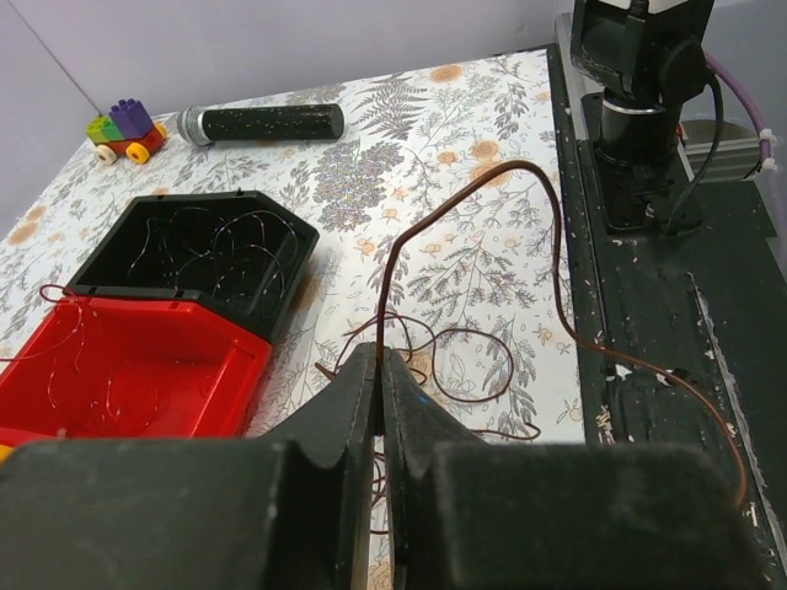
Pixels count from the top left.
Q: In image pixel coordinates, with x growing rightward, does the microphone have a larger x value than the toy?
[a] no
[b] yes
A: b
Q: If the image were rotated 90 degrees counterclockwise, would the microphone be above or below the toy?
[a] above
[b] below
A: a
